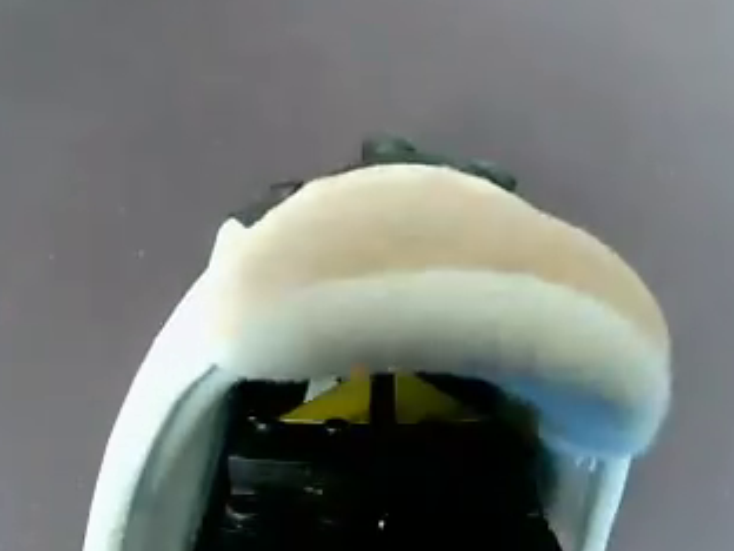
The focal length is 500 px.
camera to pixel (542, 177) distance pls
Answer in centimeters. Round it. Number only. 16
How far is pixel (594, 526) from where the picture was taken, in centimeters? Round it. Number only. 7
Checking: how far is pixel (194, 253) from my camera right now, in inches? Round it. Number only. 6
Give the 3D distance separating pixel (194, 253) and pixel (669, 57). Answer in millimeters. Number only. 204
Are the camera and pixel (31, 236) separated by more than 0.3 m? no
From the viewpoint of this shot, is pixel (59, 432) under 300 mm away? yes
